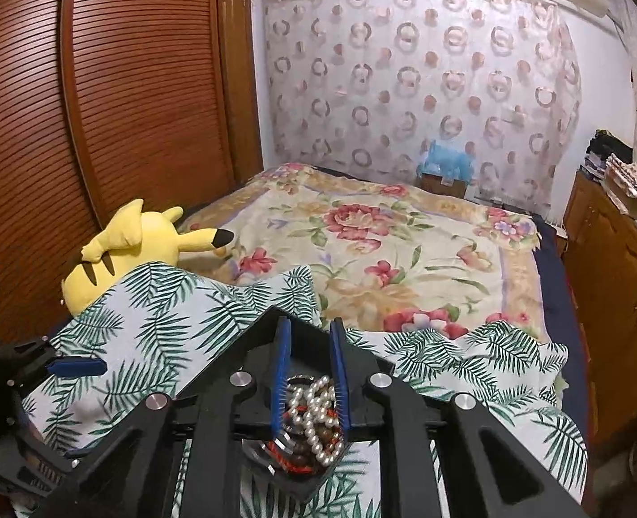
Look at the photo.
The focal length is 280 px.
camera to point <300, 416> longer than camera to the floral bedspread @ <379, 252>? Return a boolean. false
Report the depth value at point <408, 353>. 54.6 centimetres
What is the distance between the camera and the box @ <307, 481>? 16.4 centimetres
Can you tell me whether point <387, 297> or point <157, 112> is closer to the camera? point <387, 297>
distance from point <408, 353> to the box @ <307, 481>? 43.2 centimetres
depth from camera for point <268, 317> 25.5 centimetres
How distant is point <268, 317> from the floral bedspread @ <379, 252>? 68.5 centimetres
